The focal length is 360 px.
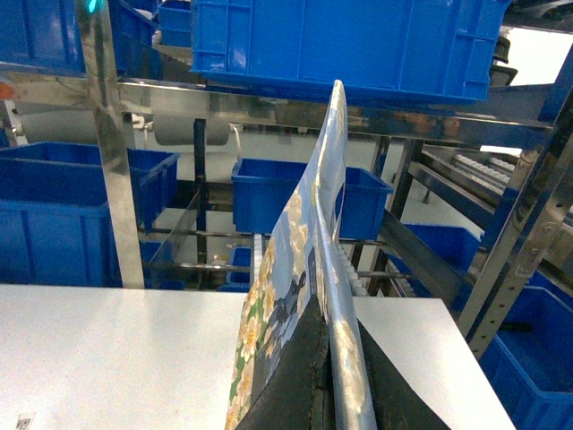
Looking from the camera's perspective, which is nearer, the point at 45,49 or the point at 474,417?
the point at 474,417

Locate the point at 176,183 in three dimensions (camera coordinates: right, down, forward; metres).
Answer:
(-0.399, -0.135, 1.236)

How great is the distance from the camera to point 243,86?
1.630 ft

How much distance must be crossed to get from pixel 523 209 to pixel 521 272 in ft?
0.556

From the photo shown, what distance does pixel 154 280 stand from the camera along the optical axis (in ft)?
2.389

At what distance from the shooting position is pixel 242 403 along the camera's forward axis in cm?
18.4

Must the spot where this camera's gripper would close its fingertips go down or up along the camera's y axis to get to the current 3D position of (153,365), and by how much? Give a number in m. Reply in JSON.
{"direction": "down", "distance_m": 0.180}

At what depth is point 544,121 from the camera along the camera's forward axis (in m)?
0.564

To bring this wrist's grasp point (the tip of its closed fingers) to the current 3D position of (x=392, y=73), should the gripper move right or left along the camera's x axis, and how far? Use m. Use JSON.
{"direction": "right", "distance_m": 0.121}

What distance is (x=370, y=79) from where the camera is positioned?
467 millimetres

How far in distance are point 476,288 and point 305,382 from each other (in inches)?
28.87

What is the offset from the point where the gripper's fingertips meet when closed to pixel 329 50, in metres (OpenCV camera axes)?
(0.038, -0.239, 0.348)

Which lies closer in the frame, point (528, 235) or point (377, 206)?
point (528, 235)

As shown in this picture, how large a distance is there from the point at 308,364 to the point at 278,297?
0.091 meters

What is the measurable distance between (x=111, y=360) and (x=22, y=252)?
0.316 metres

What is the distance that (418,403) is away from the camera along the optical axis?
0.065 metres

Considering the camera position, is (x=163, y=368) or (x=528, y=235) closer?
(x=163, y=368)

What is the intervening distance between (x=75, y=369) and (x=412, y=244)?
851 millimetres

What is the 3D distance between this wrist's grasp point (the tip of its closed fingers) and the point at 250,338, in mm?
101

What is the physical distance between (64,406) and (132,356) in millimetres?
94

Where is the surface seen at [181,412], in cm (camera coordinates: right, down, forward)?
(-14.1, 24.2, 45.3)

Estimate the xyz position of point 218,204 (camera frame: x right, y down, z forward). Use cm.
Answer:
(-27.3, -6.5, 131.8)

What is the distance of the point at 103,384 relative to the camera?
0.473 meters

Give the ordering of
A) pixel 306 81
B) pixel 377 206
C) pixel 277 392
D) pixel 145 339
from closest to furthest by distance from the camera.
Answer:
pixel 277 392, pixel 306 81, pixel 145 339, pixel 377 206

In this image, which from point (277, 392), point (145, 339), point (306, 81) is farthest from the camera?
point (145, 339)

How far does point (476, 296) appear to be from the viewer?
2.317 feet

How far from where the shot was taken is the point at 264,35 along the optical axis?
0.439 meters
